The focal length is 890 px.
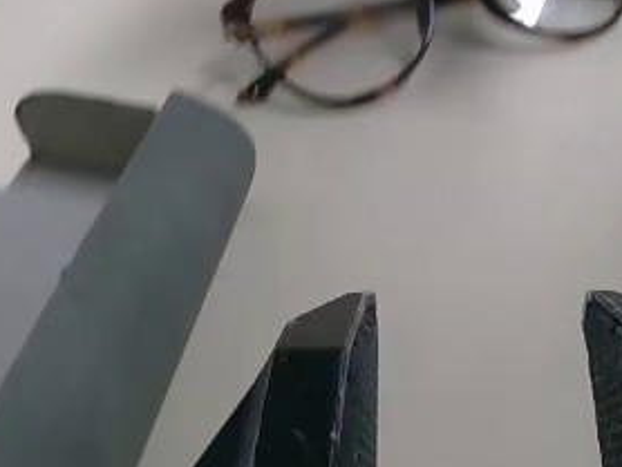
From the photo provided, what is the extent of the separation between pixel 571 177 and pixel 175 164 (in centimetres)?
9.8

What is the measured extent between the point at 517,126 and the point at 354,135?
0.145 ft

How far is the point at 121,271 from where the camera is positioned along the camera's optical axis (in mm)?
170

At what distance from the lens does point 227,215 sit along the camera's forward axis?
20.4cm

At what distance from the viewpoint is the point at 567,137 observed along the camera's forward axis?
0.754 feet

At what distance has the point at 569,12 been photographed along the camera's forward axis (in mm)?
267

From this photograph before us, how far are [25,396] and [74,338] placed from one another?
0.050 ft

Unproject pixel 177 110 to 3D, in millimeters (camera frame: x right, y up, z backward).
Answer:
(-28, 27, -195)

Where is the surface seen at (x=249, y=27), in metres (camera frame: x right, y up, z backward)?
(-0.019, 0.065, -0.283)

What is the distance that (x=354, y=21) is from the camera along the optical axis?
10.96 inches

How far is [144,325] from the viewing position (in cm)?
17.0

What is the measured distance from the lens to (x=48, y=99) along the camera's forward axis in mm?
223

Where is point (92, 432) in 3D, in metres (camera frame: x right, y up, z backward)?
(-0.036, -0.034, -0.153)

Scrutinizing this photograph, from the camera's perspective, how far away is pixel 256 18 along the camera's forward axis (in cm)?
28.7

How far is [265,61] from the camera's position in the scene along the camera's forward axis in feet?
0.884
